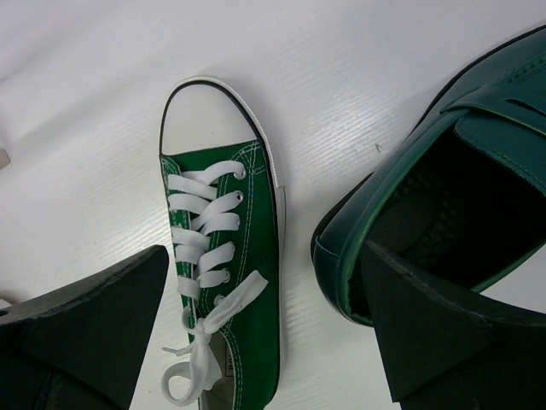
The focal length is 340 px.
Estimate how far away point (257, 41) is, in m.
0.266
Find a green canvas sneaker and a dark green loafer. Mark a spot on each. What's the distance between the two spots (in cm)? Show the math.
Green canvas sneaker: at (224, 191), depth ≈ 22.7 cm
Dark green loafer: at (454, 202), depth ≈ 22.4 cm
Difference in the image plane ≈ 15.4 cm
Depth difference = 22.7 − 22.4 = 0.3 cm
Straight-line distance = √(difference in the image plane² + depth difference²) = √(15.4² + 0.3²) = 15.4 cm
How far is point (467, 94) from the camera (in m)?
0.200
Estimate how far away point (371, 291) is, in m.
0.134
